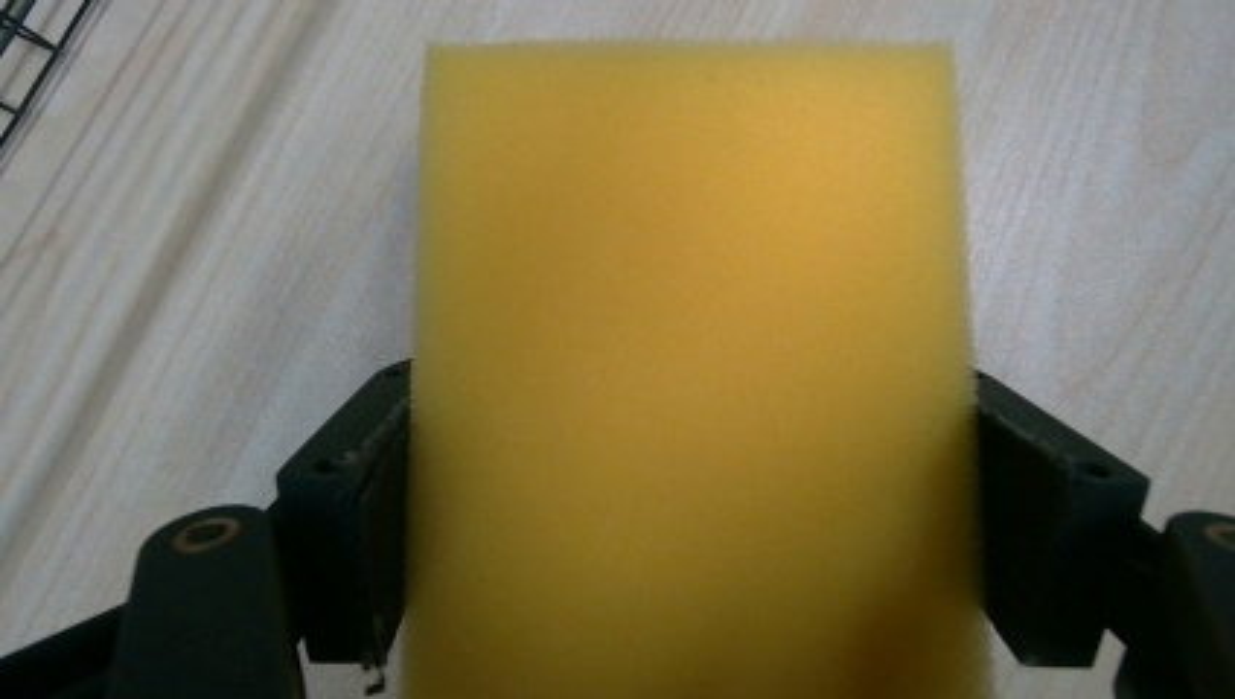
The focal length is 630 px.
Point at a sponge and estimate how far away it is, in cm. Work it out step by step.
Position in the image: (685, 318)
Endpoints: (415, 371), (971, 371)
Apparent size = 971 - 415 = 556 px
Physical size ≈ 6.7 cm
Depth = focal length · physical size / apparent size = 630 · 6.7 / 556 = 7.6 cm
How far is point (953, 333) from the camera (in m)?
0.075
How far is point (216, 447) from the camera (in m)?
0.107
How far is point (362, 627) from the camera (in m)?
0.068
